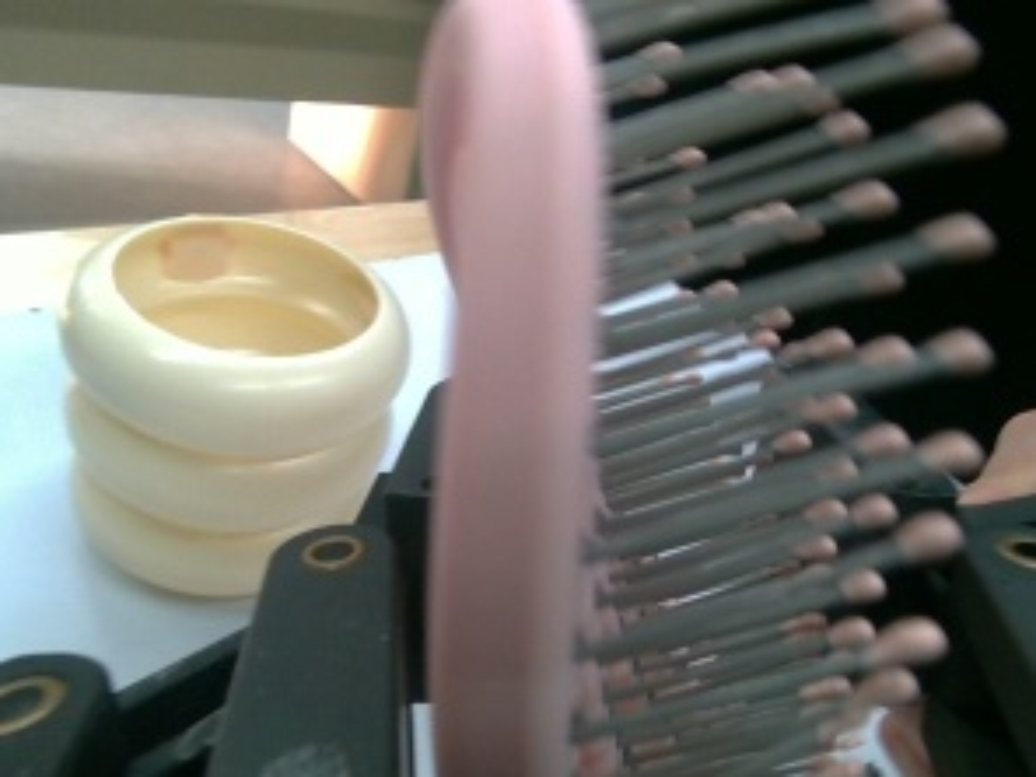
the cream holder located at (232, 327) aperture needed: 9.6 centimetres
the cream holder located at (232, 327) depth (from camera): 27.7 centimetres
